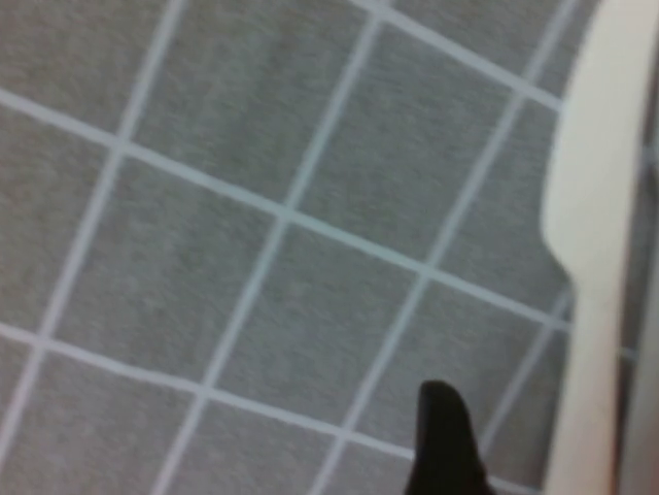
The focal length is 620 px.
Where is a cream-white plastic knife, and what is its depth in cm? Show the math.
Position in the image: (592, 259)
Edges: (545, 242), (630, 250)
Size in pixels = sqrt((630 - 545)**2 + (250 - 242)**2) = 85 px
Actual size ~ 2.3 cm
Depth = focal length * actual size / size in pixels = 620 * 2.3 / 85 = 16.8 cm
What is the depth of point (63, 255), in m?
0.14
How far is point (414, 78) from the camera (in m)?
0.14
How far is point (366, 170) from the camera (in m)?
0.14
